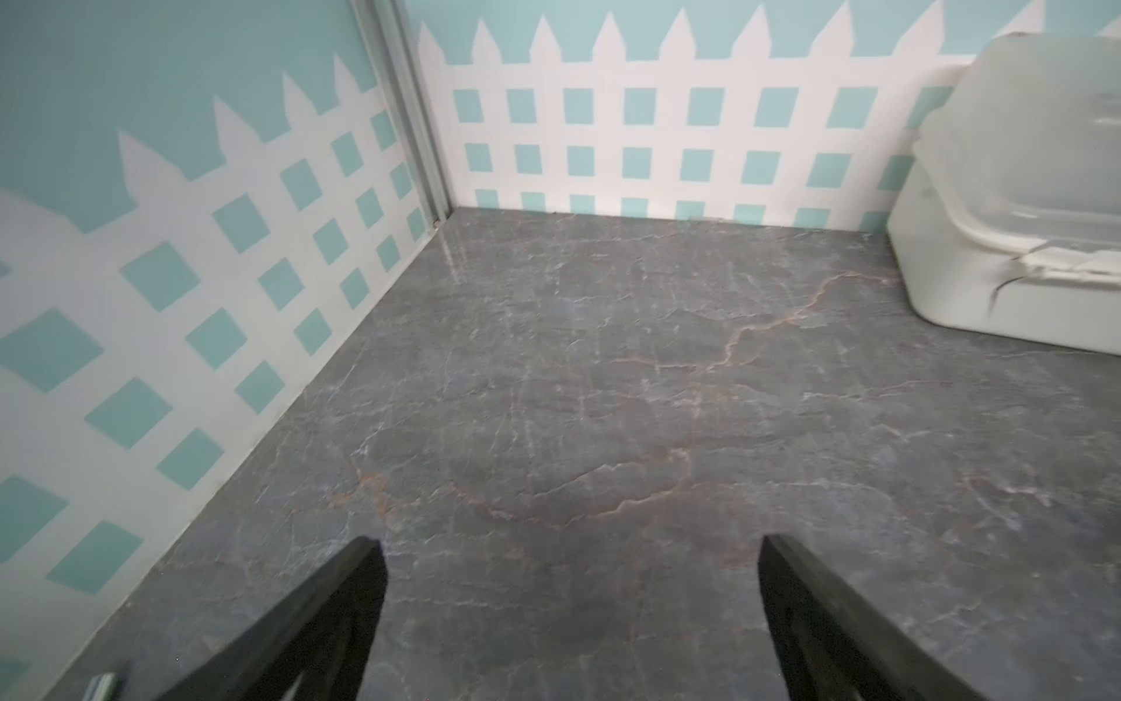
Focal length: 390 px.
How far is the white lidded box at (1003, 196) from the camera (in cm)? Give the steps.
Real size ≈ 19.0 cm
Endpoints: (1003, 36), (1003, 335)
Size in the image = 335 - 36 = 299 px
Distance = focal length · real size / size in the image = 390 · 19.0 / 299 = 24.8 cm
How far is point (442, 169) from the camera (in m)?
0.48
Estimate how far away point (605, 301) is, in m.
0.33
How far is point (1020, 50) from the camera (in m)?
0.25
